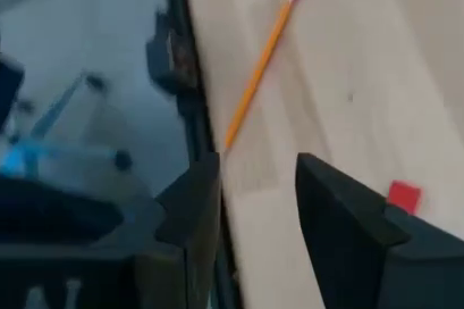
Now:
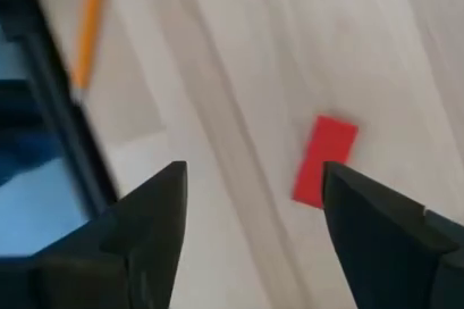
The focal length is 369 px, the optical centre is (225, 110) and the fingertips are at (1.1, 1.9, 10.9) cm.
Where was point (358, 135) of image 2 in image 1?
[422, 196]
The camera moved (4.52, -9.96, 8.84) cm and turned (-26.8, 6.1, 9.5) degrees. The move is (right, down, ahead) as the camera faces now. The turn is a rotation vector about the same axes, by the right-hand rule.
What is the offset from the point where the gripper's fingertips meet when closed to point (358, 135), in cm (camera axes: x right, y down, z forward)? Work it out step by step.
Same point in image 1: (422, 196)
Lens distortion: small
Corrected for the turn = (422, 196) rotated by (26.8, -6.1, -9.5) degrees = (374, -9)
Disparity in y = -9 - 135 = -144 px
Pixels from centre = -9 - 110 = -119 px
Depth = (focal length * move down - pixels from centre * move ahead) / disparity = (369 * (-9.96) - (-119) * 8.84) / (-144) = (-3675.24 - (-1051.96)) / (-144) = -2623.28 / (-144) = 18.2 cm
Right of the camera = (x - centre x) * depth / focal length = (358 - 225) * 18.2 / 369 = 6.6 cm
Down from the camera = (y - centre y) * depth / focal length = (135 - 110) * 18.2 / 369 = 1.2 cm
From the fingertips = (right, down, depth) - fingertips = (6.6, 1.2, 18.2) - (1.1, 1.9, 10.9) = (5.5, -0.7, 7.3) cm
Would the fingertips close on that exact spot? no
